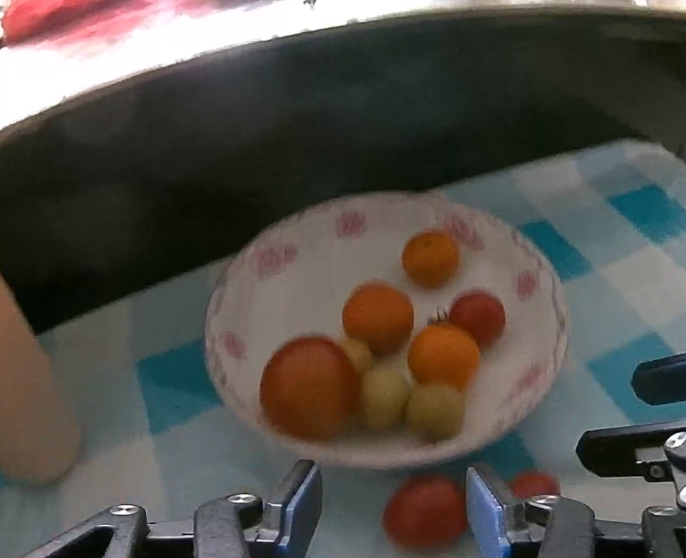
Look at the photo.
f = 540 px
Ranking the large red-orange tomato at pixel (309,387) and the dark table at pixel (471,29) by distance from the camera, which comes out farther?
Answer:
dark table
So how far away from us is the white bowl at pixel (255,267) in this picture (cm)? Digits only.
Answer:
30.4
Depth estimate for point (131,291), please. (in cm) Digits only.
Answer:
33.2
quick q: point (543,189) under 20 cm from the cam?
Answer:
no
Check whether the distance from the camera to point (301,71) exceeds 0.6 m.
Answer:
no
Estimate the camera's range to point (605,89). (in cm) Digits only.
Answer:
36.1
